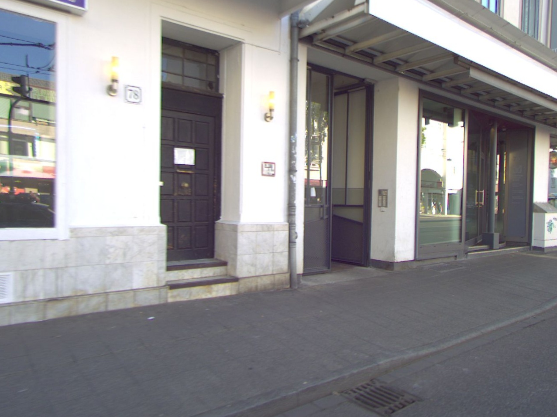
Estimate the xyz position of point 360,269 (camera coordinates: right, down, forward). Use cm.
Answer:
(156, 111, 825)

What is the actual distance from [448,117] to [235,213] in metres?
7.93

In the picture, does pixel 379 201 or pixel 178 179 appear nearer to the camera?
pixel 178 179

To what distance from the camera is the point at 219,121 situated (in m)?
6.32

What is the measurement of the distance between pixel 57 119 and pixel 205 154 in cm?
215

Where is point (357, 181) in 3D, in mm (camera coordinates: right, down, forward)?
(1655, -532, 9029)

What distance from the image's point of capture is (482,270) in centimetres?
834

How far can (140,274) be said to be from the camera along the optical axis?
512 cm

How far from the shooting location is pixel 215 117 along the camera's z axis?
20.8ft

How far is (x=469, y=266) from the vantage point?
868 cm

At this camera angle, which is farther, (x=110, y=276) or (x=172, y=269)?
(x=172, y=269)

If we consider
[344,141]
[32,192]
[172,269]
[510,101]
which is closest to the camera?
[32,192]

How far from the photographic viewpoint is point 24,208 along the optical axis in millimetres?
4411

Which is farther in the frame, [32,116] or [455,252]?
[455,252]

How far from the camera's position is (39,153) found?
14.7 feet

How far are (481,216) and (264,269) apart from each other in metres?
8.08

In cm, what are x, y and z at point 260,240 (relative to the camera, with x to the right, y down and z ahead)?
(-26, 44, 618)

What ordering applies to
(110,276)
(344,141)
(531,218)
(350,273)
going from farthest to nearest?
(531,218) → (344,141) → (350,273) → (110,276)

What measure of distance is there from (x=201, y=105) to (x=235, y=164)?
95cm

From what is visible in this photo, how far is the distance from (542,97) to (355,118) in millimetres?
4042

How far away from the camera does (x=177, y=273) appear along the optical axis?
18.6 ft

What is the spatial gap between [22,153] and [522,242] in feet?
40.4

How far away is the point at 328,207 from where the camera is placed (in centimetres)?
954
